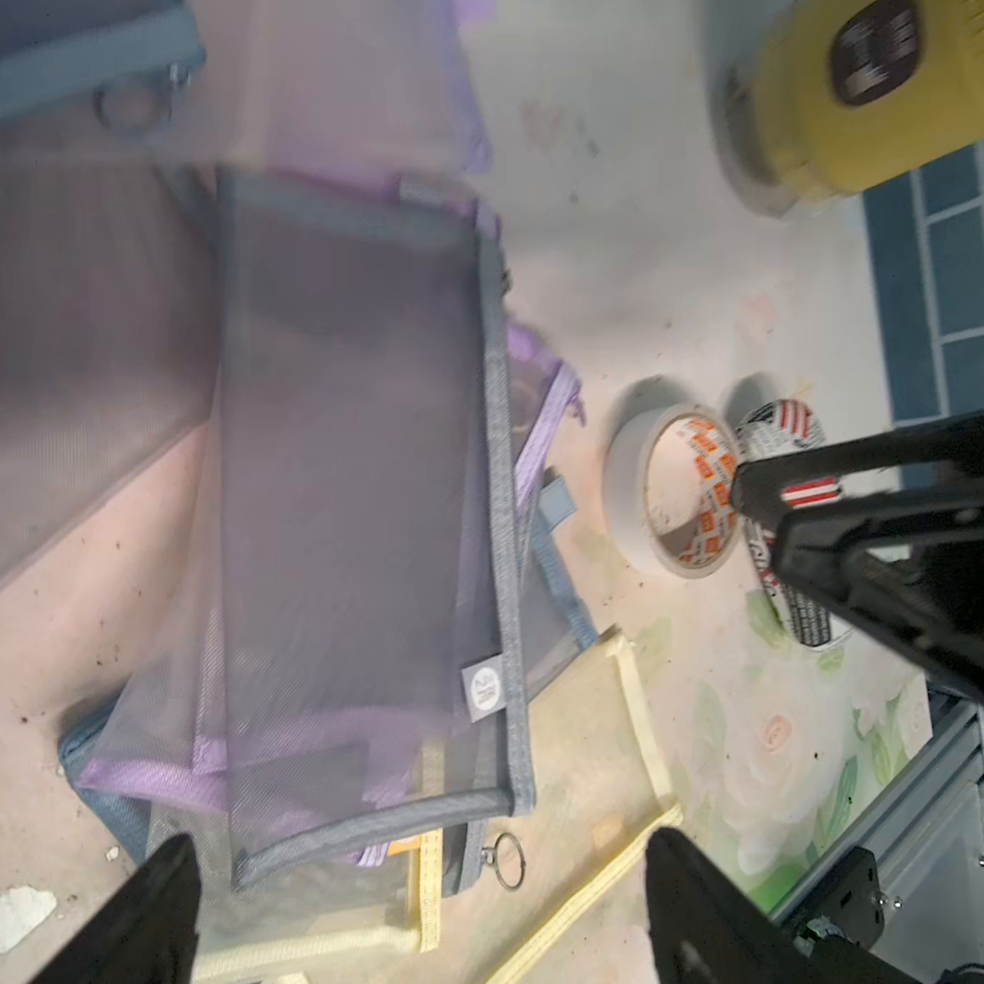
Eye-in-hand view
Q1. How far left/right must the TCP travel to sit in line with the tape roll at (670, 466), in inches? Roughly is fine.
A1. 6 in to the right

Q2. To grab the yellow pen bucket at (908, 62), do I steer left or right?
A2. Right

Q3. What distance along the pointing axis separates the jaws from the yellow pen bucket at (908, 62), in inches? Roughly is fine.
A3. 11 in

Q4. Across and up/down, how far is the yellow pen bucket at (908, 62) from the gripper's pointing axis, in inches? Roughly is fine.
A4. 9 in to the right; 6 in up

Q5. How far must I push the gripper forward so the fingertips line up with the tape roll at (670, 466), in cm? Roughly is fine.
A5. 24 cm

